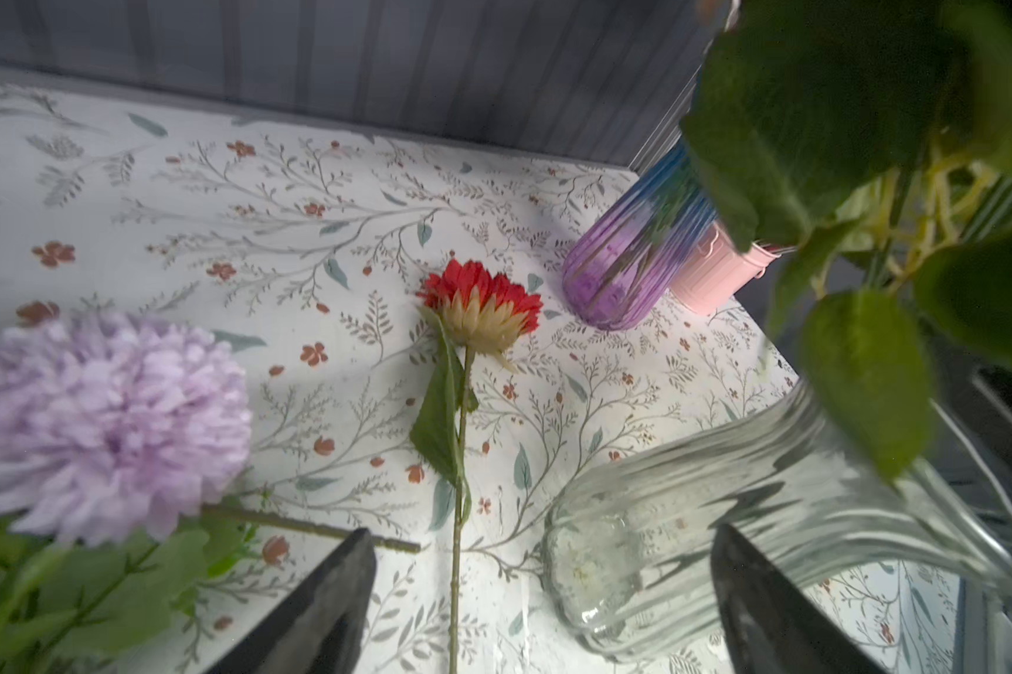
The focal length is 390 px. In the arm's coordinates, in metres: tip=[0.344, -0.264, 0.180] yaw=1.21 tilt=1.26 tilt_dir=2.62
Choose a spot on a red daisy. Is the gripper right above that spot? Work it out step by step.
Red daisy: at (480, 303)
Where the gripper would land: (390, 644)
Offset right in the image ≈ 0.005 m
Offset up in the image ≈ 0.173 m
Image right, in the arm's axes = (cos(yaw), sin(yaw)) = (cos(1.21), sin(1.21)) = (0.353, 0.936)
Image up, in the arm's axes = (-sin(yaw), cos(yaw)) = (-0.936, 0.353)
Move = offset right * image right + offset up * image up = 0.005 * (0.353, 0.936) + 0.173 * (-0.936, 0.353) = (-0.160, 0.066) m
New position = tip + move = (0.344, -0.264) + (-0.160, 0.066) = (0.184, -0.198) m
Distance to move = sqrt((-0.160)^2 + 0.066^2) = 0.173 m
Lined up (within 0.02 m)? 0.173 >= 0.02, so no
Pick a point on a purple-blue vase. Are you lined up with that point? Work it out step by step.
Purple-blue vase: at (630, 262)
Where the gripper would land: (390, 644)
Offset right in the image ≈ 0.137 m
Offset up in the image ≈ 0.268 m
Image right, in the arm's axes = (cos(yaw), sin(yaw)) = (cos(1.21), sin(1.21)) = (0.353, 0.936)
Image up, in the arm's axes = (-sin(yaw), cos(yaw)) = (-0.936, 0.353)
Move = offset right * image right + offset up * image up = 0.137 * (0.353, 0.936) + 0.268 * (-0.936, 0.353) = (-0.202, 0.223) m
New position = tip + move = (0.344, -0.264) + (-0.202, 0.223) = (0.142, -0.041) m
Distance to move = sqrt((-0.202)^2 + 0.223^2) = 0.301 m
Lined up (within 0.02 m)? 0.301 >= 0.02, so no
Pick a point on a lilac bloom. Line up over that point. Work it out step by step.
Lilac bloom: at (108, 420)
Where the gripper would land: (390, 644)
Offset right in the image ≈ -0.102 m
Offset up in the image ≈ 0.023 m
Image right, in the arm's axes = (cos(yaw), sin(yaw)) = (cos(1.21), sin(1.21)) = (0.353, 0.936)
Image up, in the arm's axes = (-sin(yaw), cos(yaw)) = (-0.936, 0.353)
Move = offset right * image right + offset up * image up = -0.102 * (0.353, 0.936) + 0.023 * (-0.936, 0.353) = (-0.058, -0.087) m
New position = tip + move = (0.344, -0.264) + (-0.058, -0.087) = (0.286, -0.351) m
Distance to move = sqrt((-0.058)^2 + (-0.087)^2) = 0.105 m
Already lined up (within 0.02 m)? 0.105 >= 0.02, so no
